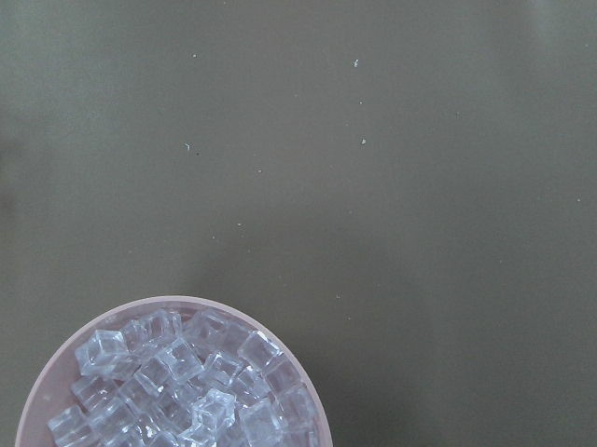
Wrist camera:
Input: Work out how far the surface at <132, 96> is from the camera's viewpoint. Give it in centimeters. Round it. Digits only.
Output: 40
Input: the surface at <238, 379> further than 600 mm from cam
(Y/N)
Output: N
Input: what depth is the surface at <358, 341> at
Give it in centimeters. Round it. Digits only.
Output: 35
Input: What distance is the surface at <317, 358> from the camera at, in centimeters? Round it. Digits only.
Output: 35
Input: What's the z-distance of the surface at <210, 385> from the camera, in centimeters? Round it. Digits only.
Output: 29
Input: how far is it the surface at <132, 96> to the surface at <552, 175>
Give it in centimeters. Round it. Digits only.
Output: 37
